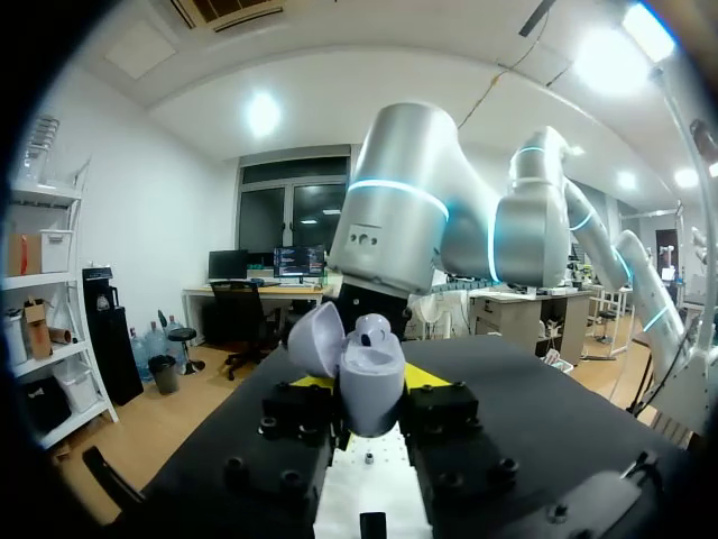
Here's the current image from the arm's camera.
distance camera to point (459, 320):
2.1 m
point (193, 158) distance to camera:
2.0 m
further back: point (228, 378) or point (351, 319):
Point (228, 378)
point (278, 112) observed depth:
1.8 m
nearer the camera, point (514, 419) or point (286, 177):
Point (514, 419)
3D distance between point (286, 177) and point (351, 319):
3.2 m
